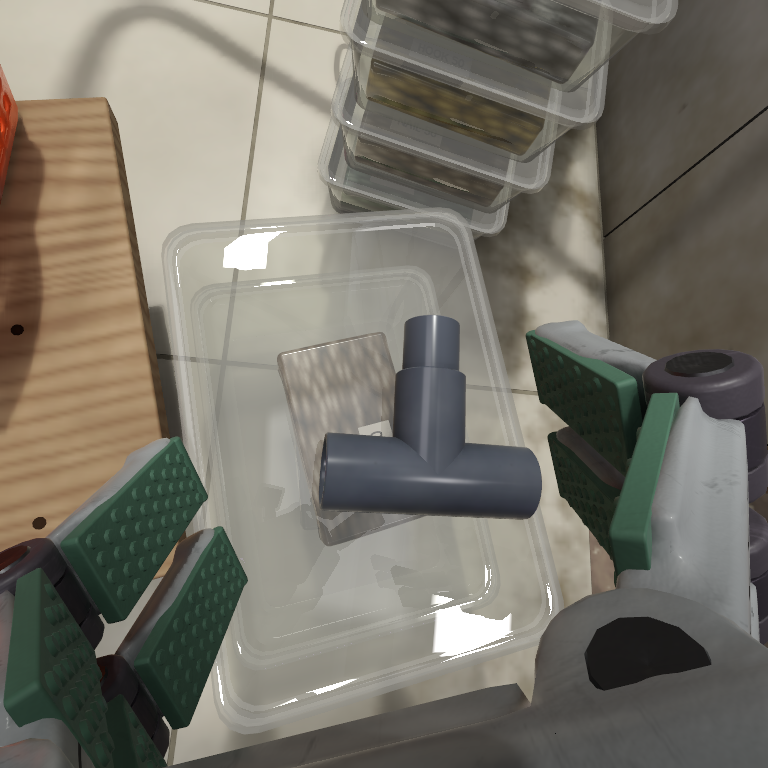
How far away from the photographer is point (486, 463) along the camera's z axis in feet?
0.79

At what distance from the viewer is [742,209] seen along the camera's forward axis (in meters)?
0.37

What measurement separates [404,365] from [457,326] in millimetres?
37

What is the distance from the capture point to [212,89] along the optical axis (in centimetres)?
48.9

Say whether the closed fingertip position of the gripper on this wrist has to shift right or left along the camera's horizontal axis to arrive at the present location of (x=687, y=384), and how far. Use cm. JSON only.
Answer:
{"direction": "right", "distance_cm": 4.7}

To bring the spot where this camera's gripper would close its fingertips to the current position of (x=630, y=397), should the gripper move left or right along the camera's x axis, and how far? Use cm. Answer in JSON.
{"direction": "right", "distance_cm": 4.4}

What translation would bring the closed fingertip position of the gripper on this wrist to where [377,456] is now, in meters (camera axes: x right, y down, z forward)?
(-0.001, 0.010, 0.104)

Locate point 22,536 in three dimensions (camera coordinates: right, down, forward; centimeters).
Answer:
(-17.3, 7.3, 22.6)

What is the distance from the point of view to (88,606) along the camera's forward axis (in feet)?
0.29

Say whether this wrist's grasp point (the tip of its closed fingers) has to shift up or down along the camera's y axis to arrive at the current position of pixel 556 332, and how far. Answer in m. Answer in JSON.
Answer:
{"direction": "up", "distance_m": 0.037}

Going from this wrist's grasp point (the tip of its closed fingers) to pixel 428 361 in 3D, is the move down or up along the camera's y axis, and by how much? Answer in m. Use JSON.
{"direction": "up", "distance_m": 0.037}

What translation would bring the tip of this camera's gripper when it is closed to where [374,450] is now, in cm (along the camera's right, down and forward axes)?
(-0.2, 0.8, 10.6)

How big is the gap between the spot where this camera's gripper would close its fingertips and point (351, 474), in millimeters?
101

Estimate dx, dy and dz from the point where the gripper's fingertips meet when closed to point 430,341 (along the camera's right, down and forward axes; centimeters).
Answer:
(2.7, -4.8, 12.6)

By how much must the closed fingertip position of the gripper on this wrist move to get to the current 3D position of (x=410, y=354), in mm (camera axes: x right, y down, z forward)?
(17, -41, 130)

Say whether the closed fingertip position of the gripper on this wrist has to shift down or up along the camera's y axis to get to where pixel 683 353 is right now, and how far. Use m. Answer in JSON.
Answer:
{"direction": "up", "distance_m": 0.030}

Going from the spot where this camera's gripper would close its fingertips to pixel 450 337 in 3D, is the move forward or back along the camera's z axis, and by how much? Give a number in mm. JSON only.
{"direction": "forward", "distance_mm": 130}

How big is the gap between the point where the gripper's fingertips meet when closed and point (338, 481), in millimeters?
101

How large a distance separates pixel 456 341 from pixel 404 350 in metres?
0.03

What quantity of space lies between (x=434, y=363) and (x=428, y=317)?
0.086 feet
